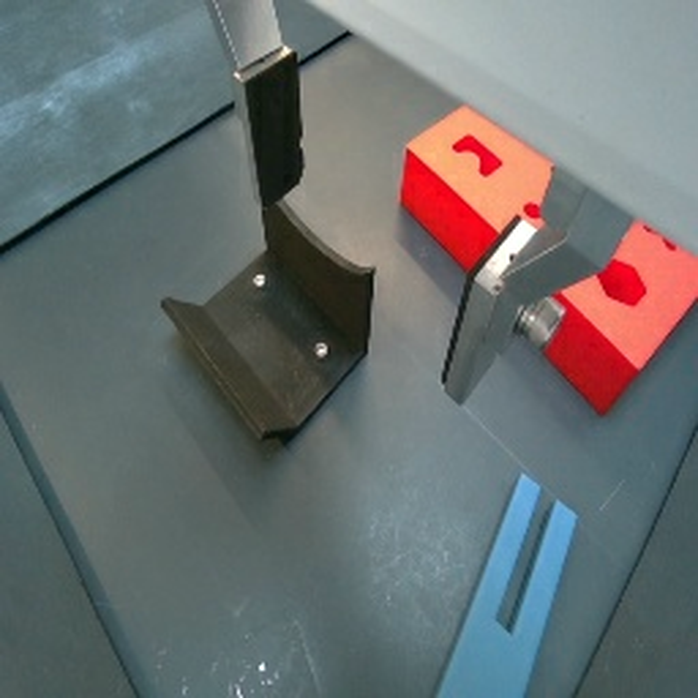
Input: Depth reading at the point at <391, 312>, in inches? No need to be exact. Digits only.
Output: 14
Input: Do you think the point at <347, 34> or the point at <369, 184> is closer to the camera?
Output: point at <369, 184>
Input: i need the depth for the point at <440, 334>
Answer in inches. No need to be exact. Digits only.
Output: 14
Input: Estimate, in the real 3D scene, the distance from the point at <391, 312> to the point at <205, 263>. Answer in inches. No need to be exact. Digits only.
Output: 7
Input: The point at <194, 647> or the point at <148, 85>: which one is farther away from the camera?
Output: point at <148, 85>
